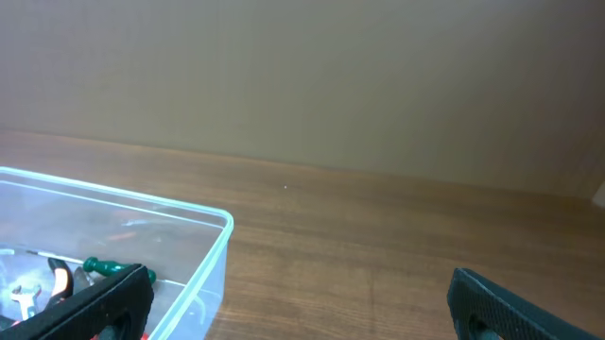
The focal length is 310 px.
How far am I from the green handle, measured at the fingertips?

0.303 m

